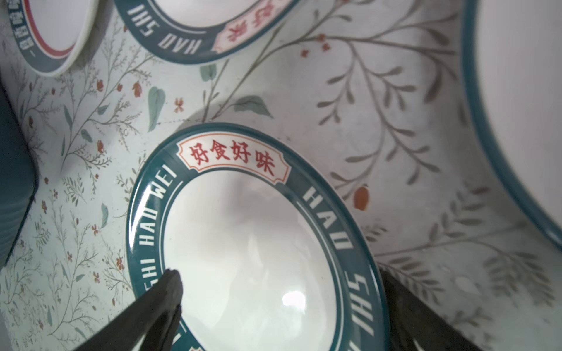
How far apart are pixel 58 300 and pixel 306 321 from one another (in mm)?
378

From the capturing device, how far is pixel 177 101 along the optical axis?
0.142 m

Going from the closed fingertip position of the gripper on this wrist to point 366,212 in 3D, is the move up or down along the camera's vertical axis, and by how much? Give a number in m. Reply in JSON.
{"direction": "up", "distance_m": 0.031}

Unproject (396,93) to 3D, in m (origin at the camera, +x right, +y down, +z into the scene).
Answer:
(0.052, -0.032, 0.087)

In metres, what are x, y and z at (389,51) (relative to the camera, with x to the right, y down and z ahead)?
(0.048, -0.049, 0.086)

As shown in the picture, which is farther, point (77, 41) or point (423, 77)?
point (77, 41)

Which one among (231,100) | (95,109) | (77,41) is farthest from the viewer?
(95,109)

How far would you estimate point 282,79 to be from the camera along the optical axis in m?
0.108

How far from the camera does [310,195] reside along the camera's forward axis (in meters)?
0.095

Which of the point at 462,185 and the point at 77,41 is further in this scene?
the point at 77,41

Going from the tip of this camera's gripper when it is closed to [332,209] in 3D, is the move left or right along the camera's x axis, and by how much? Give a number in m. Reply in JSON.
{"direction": "right", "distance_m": 0.025}

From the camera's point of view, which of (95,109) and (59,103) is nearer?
(95,109)

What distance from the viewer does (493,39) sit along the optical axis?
0.063 meters

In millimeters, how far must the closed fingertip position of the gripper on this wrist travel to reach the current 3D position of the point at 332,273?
28

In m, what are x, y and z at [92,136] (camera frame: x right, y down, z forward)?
(-0.185, -0.032, 0.195)

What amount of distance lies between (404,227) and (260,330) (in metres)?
0.107

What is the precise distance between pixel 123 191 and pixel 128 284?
0.292 feet

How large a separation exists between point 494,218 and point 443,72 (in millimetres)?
58

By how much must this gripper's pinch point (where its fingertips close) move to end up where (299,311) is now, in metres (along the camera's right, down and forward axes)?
(0.013, 0.025, 0.019)

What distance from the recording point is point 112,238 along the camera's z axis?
0.199m

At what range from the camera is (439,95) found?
0.265ft

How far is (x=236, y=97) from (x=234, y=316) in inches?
5.40

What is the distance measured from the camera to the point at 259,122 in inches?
4.58

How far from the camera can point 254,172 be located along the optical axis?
111mm

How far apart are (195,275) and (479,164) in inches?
6.90

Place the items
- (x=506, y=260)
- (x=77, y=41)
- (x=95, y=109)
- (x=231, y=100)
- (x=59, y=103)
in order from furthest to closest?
1. (x=59, y=103)
2. (x=95, y=109)
3. (x=77, y=41)
4. (x=231, y=100)
5. (x=506, y=260)

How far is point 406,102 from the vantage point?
0.281 feet
